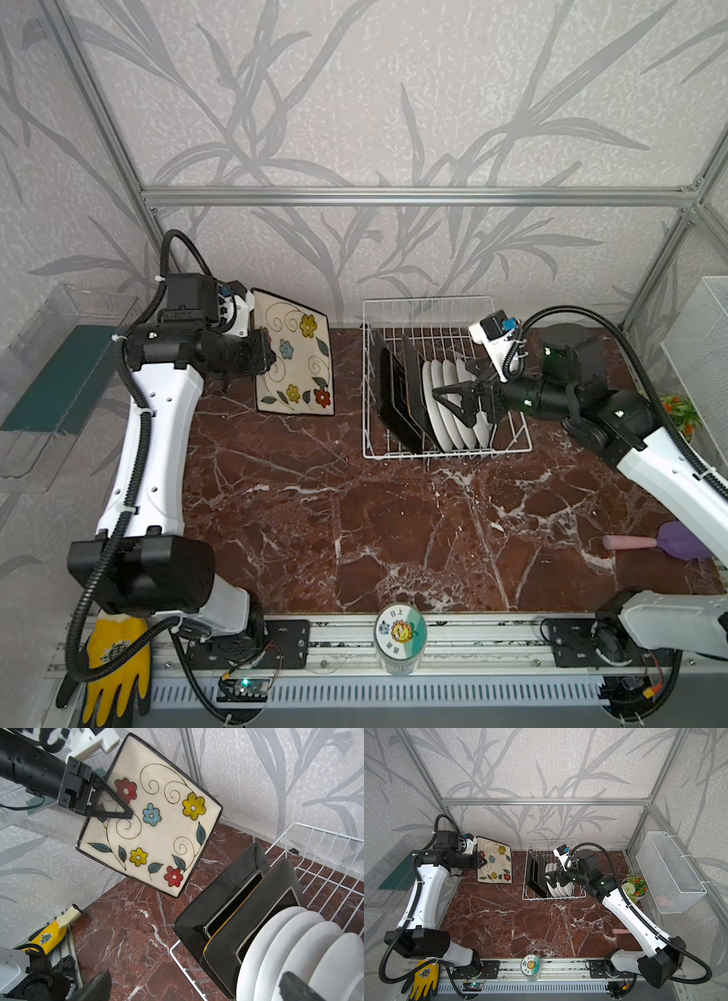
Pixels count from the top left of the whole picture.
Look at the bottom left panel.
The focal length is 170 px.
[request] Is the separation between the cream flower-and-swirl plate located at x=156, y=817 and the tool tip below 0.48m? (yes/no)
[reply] Yes.
